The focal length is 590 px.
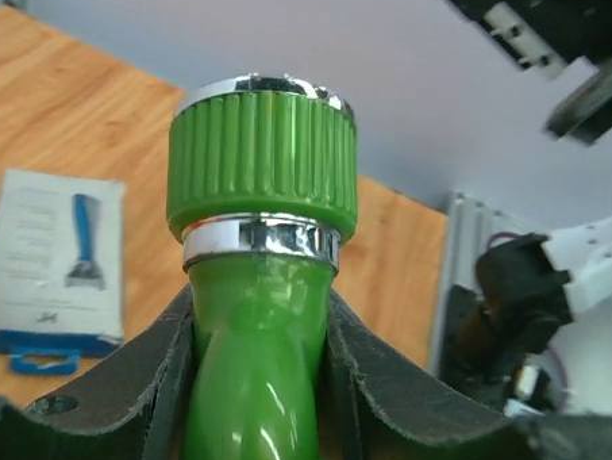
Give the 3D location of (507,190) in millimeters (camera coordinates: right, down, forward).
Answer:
(281, -56, 842)

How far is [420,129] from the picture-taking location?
82.3 cm

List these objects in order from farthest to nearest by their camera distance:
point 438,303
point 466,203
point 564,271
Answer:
point 466,203
point 438,303
point 564,271

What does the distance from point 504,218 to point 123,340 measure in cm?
58.5

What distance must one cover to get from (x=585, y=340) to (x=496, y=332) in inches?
9.21

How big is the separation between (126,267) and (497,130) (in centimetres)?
51.9

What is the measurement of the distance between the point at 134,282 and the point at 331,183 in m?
0.468

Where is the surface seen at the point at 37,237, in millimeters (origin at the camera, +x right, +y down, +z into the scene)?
(-237, 7, 498)

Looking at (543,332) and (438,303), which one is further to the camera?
(438,303)

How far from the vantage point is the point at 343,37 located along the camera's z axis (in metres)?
0.776

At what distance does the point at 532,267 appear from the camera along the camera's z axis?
21.18 inches

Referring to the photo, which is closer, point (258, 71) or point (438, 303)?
point (438, 303)

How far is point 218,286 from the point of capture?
0.107 m

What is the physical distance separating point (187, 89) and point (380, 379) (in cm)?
85.0

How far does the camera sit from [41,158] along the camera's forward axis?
615 millimetres

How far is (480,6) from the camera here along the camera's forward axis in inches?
10.98

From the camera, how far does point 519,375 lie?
2.084 feet

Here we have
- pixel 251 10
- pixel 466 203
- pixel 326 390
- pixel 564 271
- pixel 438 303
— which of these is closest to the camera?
pixel 326 390

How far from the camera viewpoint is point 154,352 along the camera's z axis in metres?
0.095

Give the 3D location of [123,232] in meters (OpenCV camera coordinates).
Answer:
(-0.186, 0.002, 0.583)

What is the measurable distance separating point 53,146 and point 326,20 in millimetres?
383

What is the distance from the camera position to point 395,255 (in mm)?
714

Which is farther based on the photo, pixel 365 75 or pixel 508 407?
pixel 365 75
